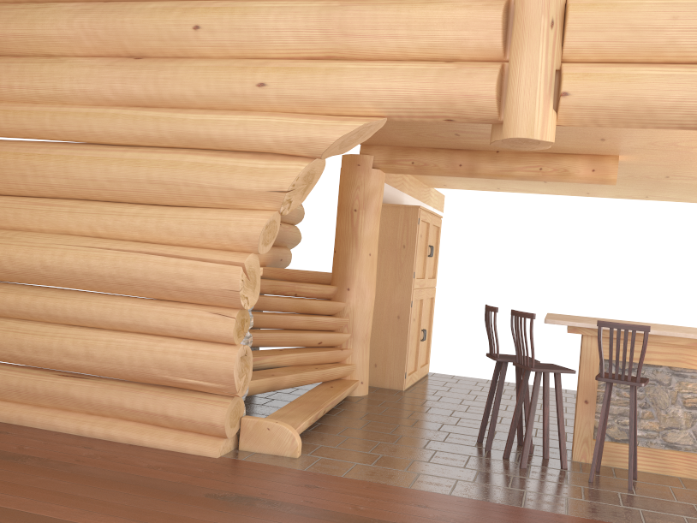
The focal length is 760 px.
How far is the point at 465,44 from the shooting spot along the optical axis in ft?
18.3

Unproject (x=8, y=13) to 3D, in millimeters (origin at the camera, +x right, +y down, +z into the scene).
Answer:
(-2992, -2183, 6661)

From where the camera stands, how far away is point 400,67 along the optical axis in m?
5.70

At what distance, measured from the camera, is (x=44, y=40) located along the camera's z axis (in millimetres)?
6570

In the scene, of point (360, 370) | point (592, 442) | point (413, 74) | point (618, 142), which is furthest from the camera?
point (360, 370)

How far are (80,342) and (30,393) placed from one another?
2.20 feet

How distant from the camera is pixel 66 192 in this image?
657cm

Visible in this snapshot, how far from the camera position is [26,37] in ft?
21.6

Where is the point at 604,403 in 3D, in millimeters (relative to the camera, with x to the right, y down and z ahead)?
(2100, 1168, 6249)

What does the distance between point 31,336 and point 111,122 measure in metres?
1.95

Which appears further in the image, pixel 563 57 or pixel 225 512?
pixel 563 57

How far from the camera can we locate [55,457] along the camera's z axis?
5.61 metres

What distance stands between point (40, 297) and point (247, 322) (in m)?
1.84

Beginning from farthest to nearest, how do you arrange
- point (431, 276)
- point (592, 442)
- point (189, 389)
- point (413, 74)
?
point (431, 276) > point (592, 442) > point (189, 389) > point (413, 74)

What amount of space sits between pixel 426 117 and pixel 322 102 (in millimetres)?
817

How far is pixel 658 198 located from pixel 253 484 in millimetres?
9258

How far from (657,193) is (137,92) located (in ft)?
27.7

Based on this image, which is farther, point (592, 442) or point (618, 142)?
point (618, 142)

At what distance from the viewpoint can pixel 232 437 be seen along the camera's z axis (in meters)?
6.21

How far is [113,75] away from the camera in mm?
6329

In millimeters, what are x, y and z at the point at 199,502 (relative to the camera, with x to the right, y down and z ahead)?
(-965, 1553, 4913)

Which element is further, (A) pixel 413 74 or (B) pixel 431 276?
(B) pixel 431 276

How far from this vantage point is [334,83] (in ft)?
19.0
